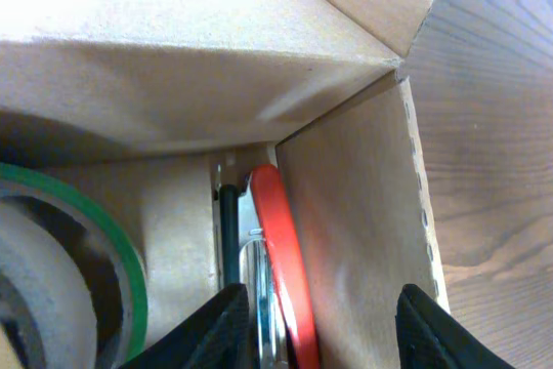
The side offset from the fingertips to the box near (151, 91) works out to 4.2 centimeters left.
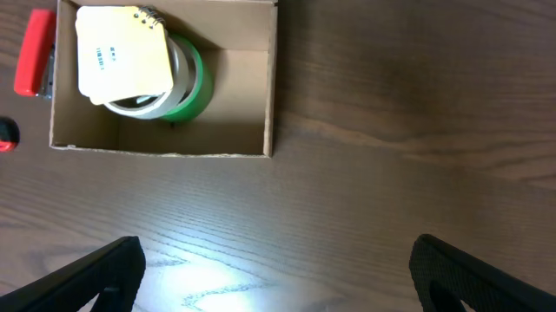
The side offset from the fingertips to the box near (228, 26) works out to 4.9 centimeters left.
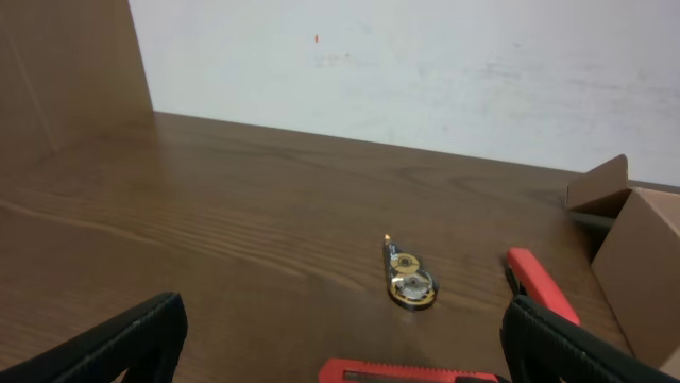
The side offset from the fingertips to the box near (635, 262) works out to 25.9 centimeters right.
